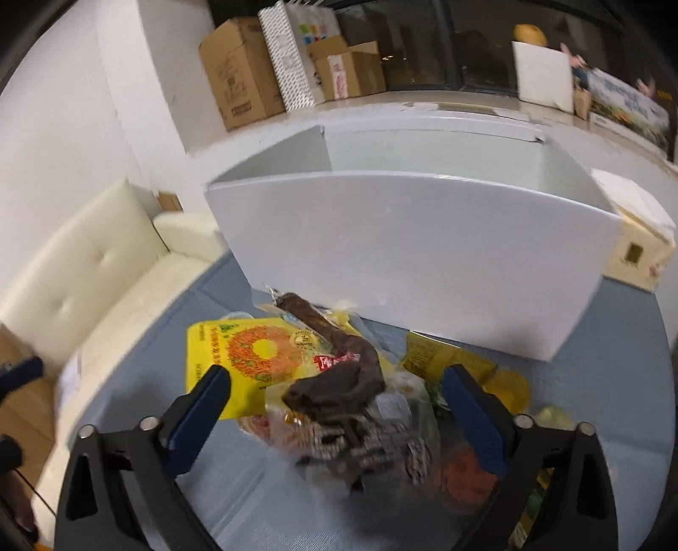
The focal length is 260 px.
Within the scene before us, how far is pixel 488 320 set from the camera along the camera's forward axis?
141 millimetres

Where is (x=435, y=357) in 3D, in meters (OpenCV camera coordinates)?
(0.066, 0.042, 0.158)

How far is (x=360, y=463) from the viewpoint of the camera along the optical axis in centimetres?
8.2

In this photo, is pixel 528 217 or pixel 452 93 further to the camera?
pixel 452 93

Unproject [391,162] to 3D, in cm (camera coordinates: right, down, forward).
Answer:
(7.3, -16.5, 29.6)

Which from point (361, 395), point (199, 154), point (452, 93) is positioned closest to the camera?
point (361, 395)

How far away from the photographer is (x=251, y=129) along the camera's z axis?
0.502m

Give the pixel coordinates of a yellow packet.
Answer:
(250, 365)

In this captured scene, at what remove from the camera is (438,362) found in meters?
0.154

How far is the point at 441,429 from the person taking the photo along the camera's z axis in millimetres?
131

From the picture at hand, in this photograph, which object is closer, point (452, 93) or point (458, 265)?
point (458, 265)

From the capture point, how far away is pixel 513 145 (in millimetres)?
199

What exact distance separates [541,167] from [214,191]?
0.323 meters

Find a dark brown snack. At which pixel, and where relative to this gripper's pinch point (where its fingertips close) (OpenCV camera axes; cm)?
[339, 382], offset (0.1, 0.3, -1.9)

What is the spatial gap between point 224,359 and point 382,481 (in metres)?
0.109

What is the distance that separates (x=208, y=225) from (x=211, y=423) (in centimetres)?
80.4

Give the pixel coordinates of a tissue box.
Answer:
(640, 250)

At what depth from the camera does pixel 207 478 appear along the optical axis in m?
0.132

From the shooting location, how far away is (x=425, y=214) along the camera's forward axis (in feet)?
0.371

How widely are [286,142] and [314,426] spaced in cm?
28.9
